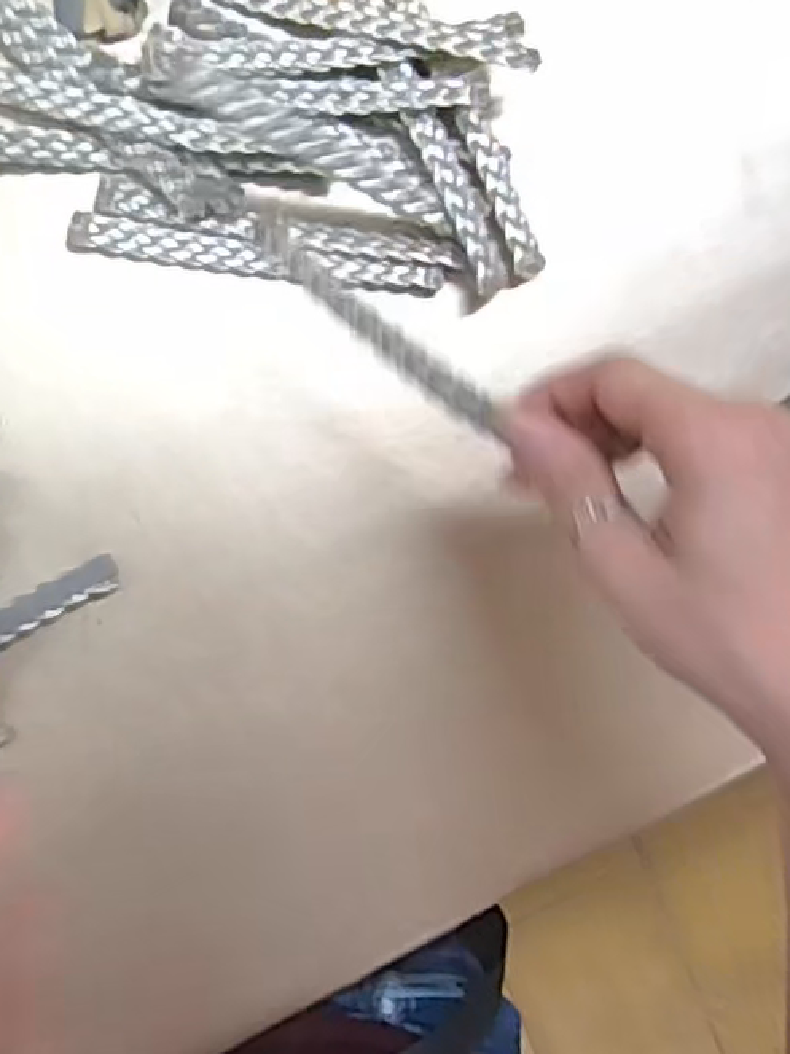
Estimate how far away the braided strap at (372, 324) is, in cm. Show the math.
Edges: (257, 225), (506, 437)
Real size ≈ 10.1 cm
Apparent size = sqrt((506 - 257)^2 + (437 - 225)^2) = 327 px
Focal length ≈ 1000 px
Depth = focal length * real size / apparent size = 1000 * 10.1 / 327 = 30.9 cm
